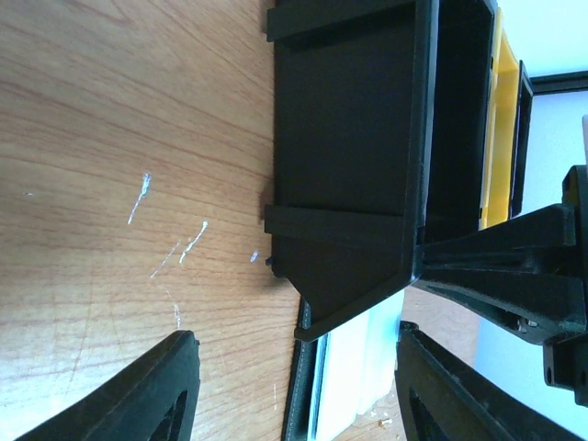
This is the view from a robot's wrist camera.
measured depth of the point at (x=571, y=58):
68.3 cm
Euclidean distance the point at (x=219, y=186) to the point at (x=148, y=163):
3.5 cm
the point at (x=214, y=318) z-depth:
16.2 cm
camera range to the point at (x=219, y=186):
15.8 cm
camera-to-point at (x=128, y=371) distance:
7.0 cm
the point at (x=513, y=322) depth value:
17.8 cm
